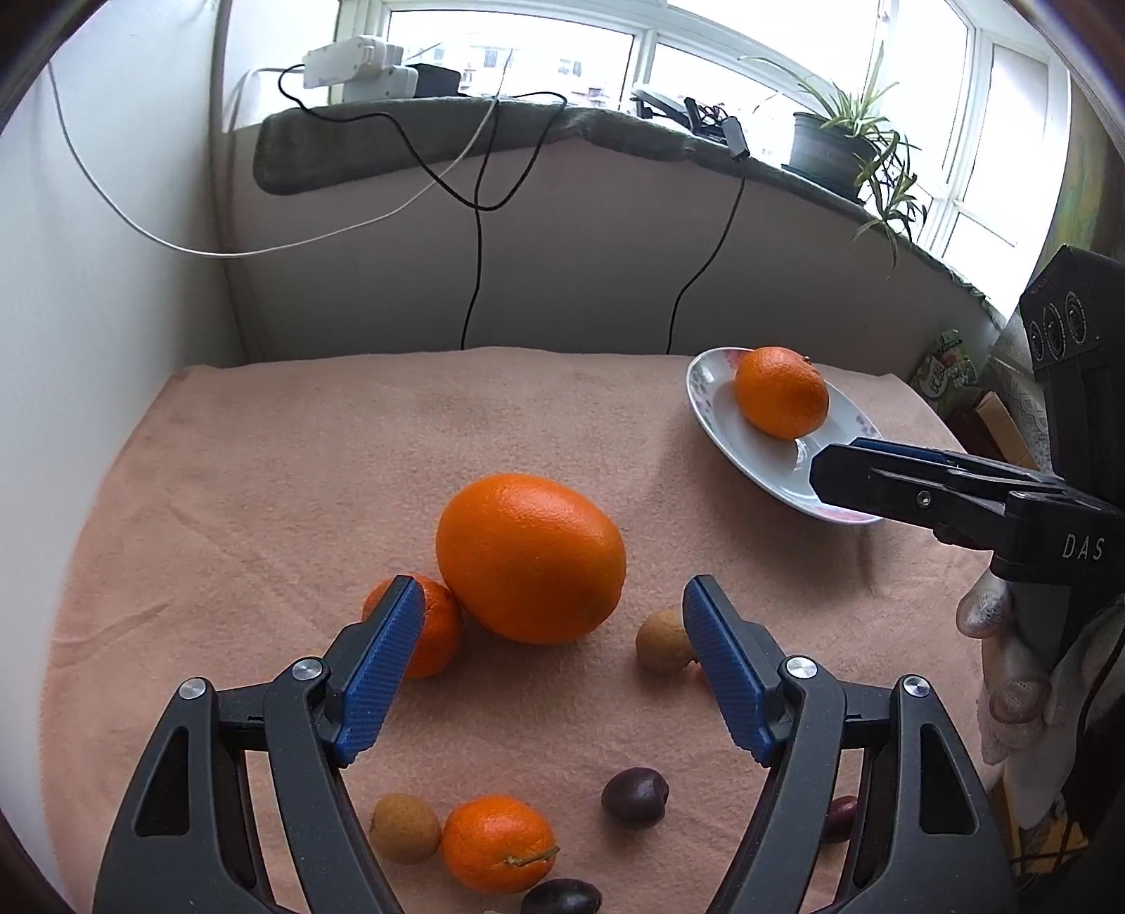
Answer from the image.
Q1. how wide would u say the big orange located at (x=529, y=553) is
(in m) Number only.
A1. 0.072

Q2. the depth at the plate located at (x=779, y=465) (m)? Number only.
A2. 0.275

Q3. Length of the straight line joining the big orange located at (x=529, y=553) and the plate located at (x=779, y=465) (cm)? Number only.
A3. 21.4

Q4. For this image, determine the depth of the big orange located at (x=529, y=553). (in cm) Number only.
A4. 14.5

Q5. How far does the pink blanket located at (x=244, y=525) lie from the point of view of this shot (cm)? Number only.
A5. 18.3

